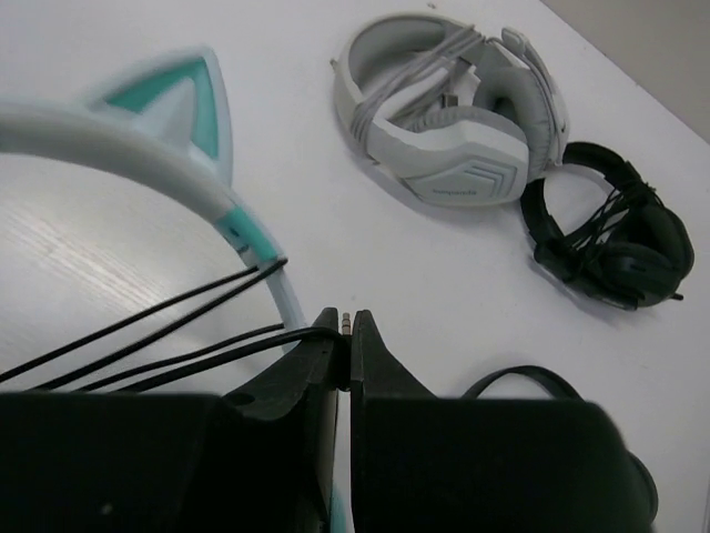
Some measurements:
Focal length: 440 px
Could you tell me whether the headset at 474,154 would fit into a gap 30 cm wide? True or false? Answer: true
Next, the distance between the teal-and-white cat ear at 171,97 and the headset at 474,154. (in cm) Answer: approx. 25.5 cm
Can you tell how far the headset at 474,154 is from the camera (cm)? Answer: approx. 34.9 cm
